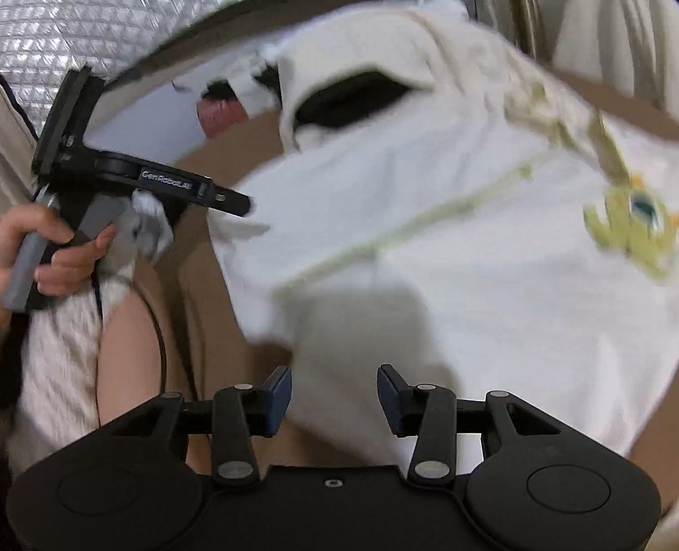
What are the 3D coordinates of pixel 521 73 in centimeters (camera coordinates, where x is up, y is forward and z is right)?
(31.6, 39.0, 27.8)

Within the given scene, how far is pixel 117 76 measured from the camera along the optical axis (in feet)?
2.376

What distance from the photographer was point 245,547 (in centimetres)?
3.6

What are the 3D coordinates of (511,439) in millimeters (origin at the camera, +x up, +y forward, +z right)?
(-37, 63, 40)

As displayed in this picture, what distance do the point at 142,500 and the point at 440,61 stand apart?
0.554 metres

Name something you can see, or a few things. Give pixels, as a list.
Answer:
- brown table [195,302]

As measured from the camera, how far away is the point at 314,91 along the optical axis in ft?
1.329

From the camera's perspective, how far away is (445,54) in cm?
41.2

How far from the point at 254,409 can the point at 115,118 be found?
3.724 feet

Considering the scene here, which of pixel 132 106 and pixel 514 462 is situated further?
pixel 132 106

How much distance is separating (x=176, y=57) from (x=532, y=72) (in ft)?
3.088

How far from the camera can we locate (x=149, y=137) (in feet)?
2.950

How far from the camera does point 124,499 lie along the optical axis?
3.9 centimetres

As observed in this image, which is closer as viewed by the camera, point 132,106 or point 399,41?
point 399,41

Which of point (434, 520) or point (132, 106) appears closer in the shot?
point (434, 520)

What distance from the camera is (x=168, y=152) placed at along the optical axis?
953 millimetres

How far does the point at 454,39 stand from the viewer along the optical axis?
39.5 cm

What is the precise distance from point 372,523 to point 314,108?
47.8 centimetres
